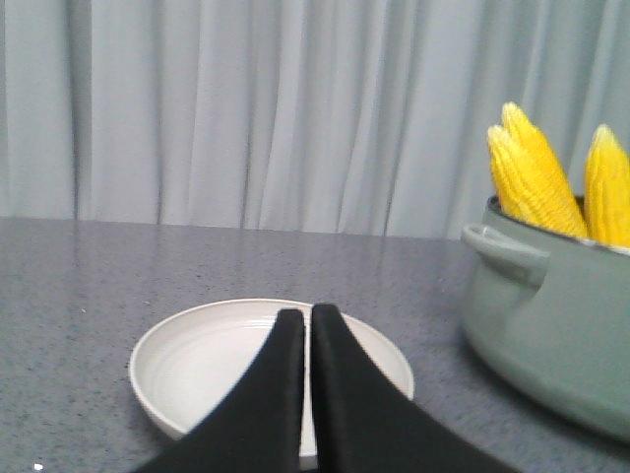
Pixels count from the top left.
**Question:** If I poke the cooker near (552, 326) on its left side, will it slide toward the centre of the photo?
**Answer:** no

**Question:** Which direction, left or right, would the cooker near (552, 326) travel in this view if relocated farther from the gripper on the same side?
**Answer:** right

